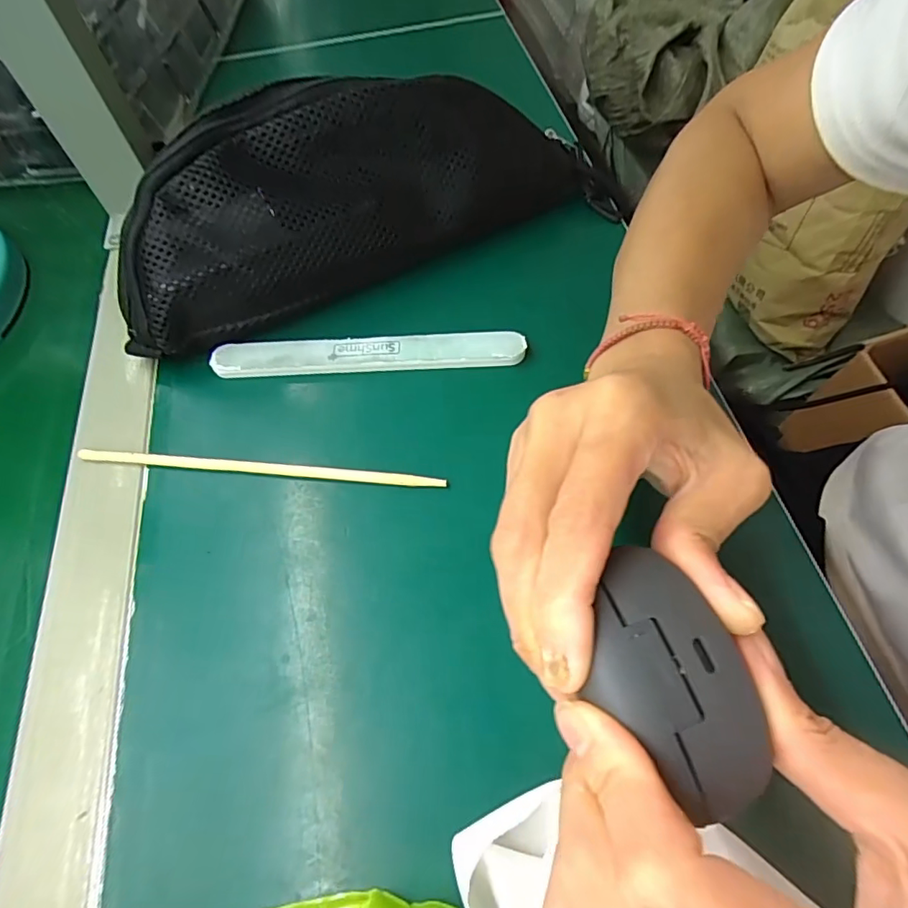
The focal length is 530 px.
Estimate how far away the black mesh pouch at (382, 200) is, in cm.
30.7
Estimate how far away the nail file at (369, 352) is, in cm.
29.6
